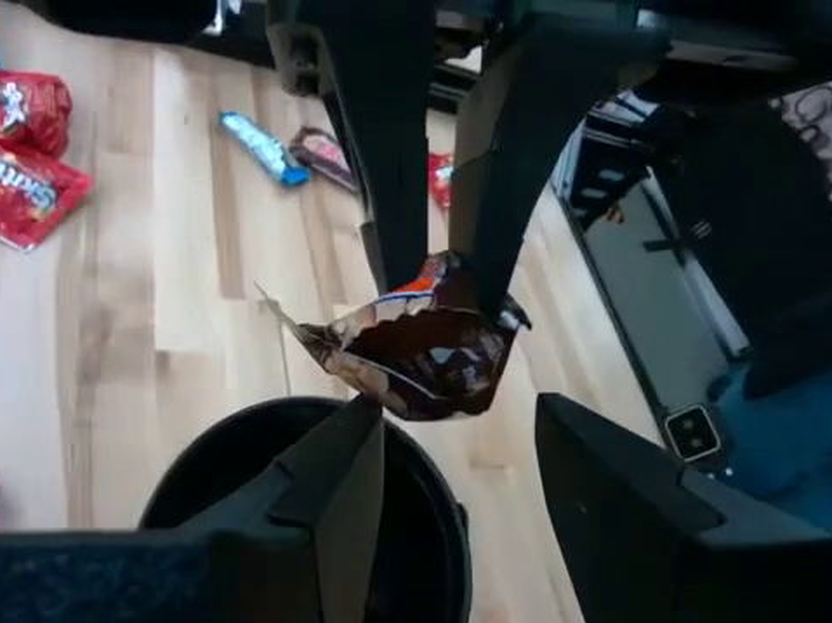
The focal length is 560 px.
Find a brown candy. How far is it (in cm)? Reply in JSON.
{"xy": [416, 349], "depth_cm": 10.7}
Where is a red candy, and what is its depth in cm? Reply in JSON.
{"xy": [21, 96], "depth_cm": 39.7}
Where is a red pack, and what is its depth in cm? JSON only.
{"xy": [11, 188], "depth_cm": 36.5}
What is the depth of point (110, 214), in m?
0.40
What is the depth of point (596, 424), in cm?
9.0
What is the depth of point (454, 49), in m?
0.13
